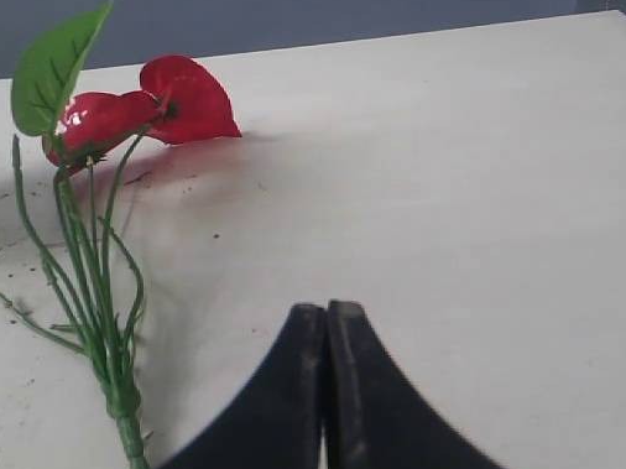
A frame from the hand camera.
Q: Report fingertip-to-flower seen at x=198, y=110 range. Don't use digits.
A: Forty-three centimetres
